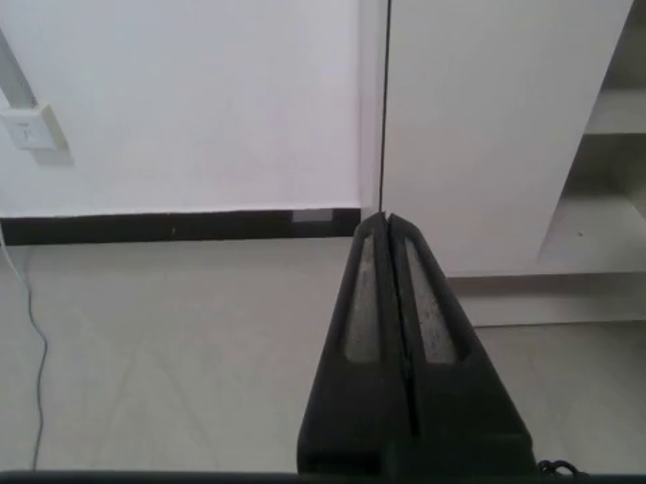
Measured from the camera, the spot at (76, 327) is 83.7 cm away.
By my estimate, the spot at (211, 320) is 83.6 cm from the camera.
The camera's distance to the spot at (458, 131) comes out to 53.7 cm.
Along the camera's viewing axis, the spot at (530, 254) is 68.1 cm out.
From the lens, the spot at (619, 351) is about 76.6 cm away.
The z-distance from the camera to the spot at (206, 82) is 78.2 cm.
The estimated depth of the spot at (619, 356) from the camera is 75.9 cm.
